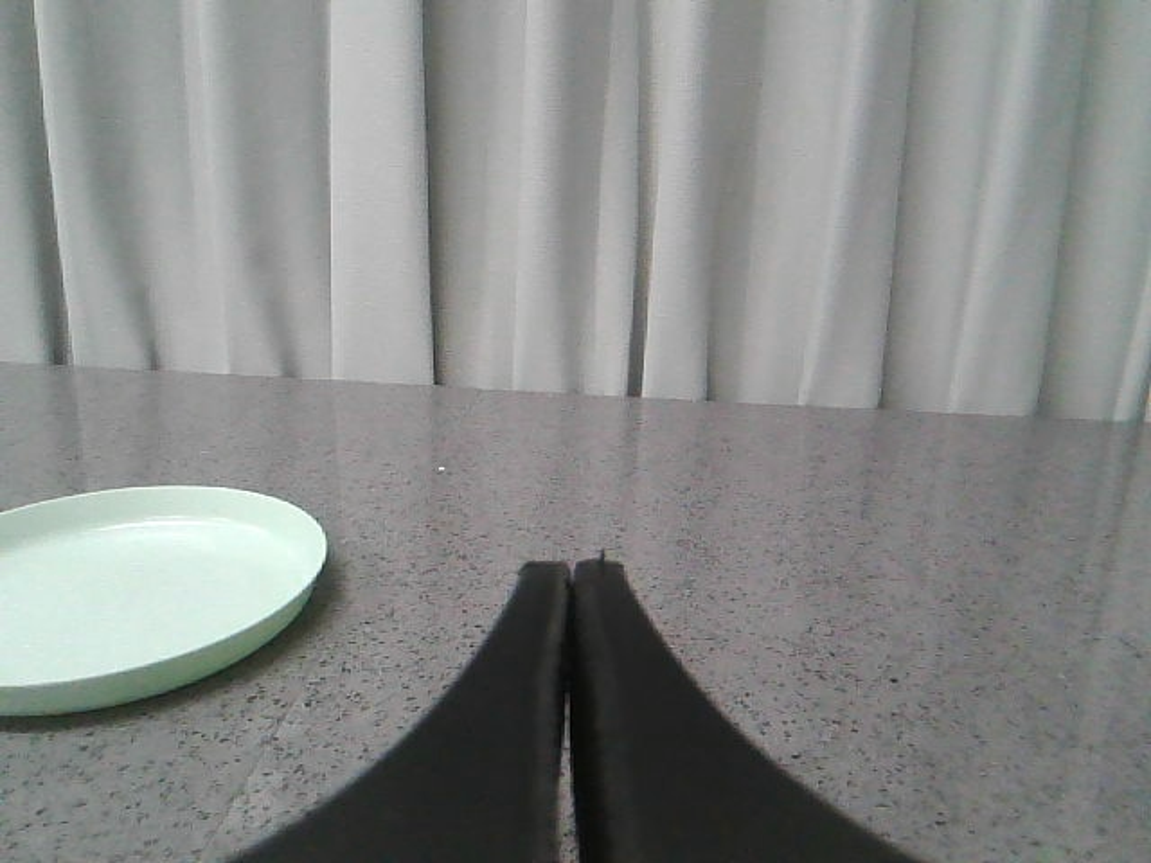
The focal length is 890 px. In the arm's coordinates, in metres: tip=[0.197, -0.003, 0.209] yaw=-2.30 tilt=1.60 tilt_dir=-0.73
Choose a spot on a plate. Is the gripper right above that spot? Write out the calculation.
Plate: pixel (137, 592)
Spot straight below the gripper: below the image
Gap right in the image ≈ -0.184 m
Gap up in the image ≈ 0.253 m
Image right, in the arm's axes = (cos(yaw), sin(yaw)) = (cos(-2.30), sin(-2.30)) = (-0.666, -0.746)
Image up, in the arm's axes = (-sin(yaw), cos(yaw)) = (0.746, -0.666)
Move = gap right × image right + gap up × image up = -0.184 × (-0.666, -0.746) + 0.253 × (0.746, -0.666) = (0.311, -0.031) m
New position = tip + move = (0.197, -0.003) + (0.311, -0.031) = (0.508, -0.034) m
Distance to move = √(0.311² + (-0.031)²) = 0.313 m
Lined up (within 0.02 m)? 0.313 ≥ 0.02, so no
